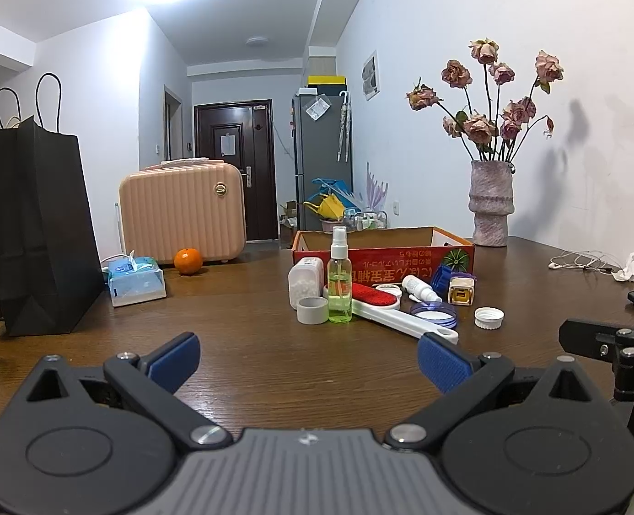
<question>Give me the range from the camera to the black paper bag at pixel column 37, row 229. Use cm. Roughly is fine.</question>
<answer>About 37 centimetres</answer>
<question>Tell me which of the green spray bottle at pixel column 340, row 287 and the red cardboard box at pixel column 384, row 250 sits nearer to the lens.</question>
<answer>The green spray bottle</answer>
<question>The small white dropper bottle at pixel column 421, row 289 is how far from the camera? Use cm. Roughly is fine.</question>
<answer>About 51 centimetres</answer>
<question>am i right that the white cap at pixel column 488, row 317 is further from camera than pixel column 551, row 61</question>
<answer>No</answer>
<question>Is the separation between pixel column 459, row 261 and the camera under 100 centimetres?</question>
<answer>Yes</answer>
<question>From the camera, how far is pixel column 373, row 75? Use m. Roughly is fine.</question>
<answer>About 2.35 metres</answer>
